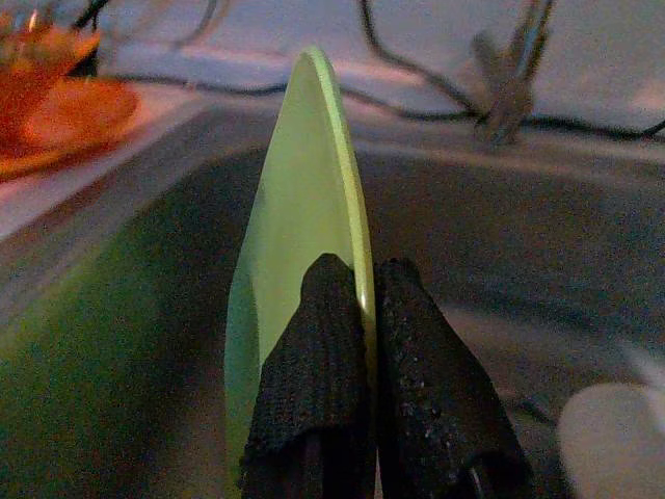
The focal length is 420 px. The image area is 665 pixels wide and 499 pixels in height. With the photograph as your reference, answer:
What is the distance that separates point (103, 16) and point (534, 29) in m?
0.379

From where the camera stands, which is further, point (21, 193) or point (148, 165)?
point (148, 165)

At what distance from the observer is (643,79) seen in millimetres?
371

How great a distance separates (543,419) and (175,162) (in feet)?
1.109

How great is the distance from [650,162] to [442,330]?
15.28 inches

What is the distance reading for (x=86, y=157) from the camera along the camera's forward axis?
0.266 metres

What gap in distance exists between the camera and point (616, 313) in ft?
1.219

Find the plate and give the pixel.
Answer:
[302, 218]

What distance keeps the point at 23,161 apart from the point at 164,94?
0.182 m

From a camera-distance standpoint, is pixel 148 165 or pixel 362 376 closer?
pixel 362 376

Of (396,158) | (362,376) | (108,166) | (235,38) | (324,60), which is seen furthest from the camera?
(235,38)

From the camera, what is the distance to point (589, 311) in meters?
0.379

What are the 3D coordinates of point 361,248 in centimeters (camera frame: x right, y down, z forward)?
(0.6, 0.0, 8.4)

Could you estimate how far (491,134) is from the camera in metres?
0.346

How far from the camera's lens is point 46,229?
0.649 feet

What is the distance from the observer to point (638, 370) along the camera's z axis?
361 mm

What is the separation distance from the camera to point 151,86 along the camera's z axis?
39.9cm

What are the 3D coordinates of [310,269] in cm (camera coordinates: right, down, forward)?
(-0.4, 0.5, 8.8)
